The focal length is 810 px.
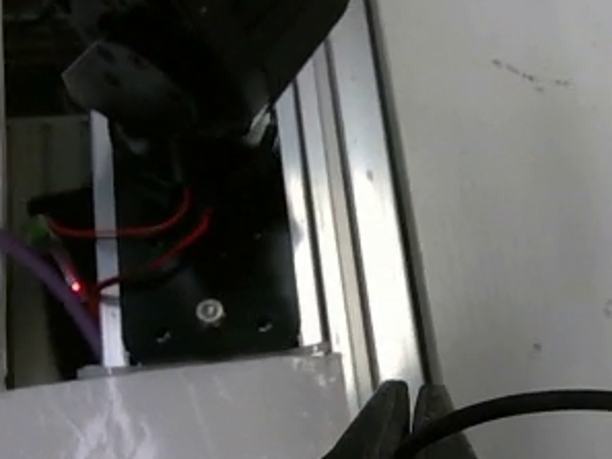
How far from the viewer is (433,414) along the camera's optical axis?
11.9cm

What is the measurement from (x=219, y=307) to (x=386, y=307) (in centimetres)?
7.0

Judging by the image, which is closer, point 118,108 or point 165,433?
point 118,108

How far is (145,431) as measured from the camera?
0.320 metres

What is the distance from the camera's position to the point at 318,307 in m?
0.343

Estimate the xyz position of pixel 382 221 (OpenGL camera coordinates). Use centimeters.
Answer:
(3.5, 0.4, -36.3)

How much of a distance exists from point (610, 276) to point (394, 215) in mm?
103

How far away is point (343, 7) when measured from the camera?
267 mm

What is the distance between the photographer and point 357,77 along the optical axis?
391 mm

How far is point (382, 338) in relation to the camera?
0.342 metres

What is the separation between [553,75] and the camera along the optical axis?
395 mm

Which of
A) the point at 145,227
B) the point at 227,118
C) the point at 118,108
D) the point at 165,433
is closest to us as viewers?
the point at 227,118

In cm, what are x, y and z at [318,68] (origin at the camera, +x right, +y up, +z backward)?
(0.7, 7.6, -39.4)

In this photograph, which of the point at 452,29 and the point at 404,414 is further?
the point at 452,29

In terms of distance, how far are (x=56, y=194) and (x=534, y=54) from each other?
23.2cm

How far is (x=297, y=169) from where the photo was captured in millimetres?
369

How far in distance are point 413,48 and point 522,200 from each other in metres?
0.093

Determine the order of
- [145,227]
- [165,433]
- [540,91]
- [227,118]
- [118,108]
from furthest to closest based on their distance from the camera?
[540,91]
[145,227]
[165,433]
[118,108]
[227,118]

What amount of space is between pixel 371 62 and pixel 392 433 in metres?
0.305

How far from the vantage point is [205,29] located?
0.232 meters

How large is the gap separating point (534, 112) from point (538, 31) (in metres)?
0.047

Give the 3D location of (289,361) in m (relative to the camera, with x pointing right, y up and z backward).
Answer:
(-0.006, -0.053, -0.331)

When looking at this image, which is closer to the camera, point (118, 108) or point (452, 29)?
point (118, 108)
